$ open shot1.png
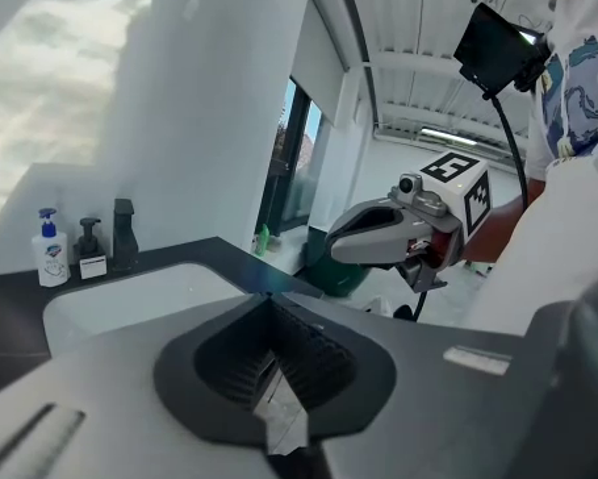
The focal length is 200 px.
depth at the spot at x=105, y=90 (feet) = 0.7
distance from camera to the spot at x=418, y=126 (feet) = 11.1
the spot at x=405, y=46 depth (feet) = 4.9
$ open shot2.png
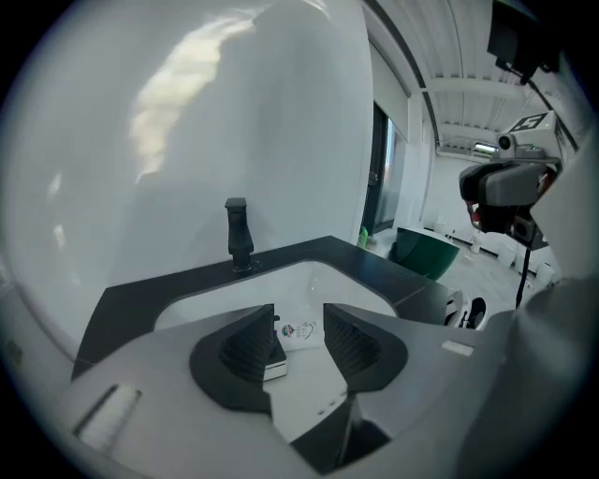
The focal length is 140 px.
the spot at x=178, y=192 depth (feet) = 0.8
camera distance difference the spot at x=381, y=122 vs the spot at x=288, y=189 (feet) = 2.0
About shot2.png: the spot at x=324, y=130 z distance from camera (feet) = 1.4
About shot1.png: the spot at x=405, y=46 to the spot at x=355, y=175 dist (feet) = 7.0
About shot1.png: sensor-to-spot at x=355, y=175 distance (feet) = 11.0
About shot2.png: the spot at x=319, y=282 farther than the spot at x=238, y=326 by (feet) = 1.1
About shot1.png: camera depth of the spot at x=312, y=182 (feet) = 7.6
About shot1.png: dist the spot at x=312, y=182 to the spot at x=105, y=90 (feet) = 7.2
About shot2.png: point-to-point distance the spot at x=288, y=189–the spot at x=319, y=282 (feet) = 1.0
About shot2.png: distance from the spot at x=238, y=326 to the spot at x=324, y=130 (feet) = 1.9
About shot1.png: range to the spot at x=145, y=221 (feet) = 1.5
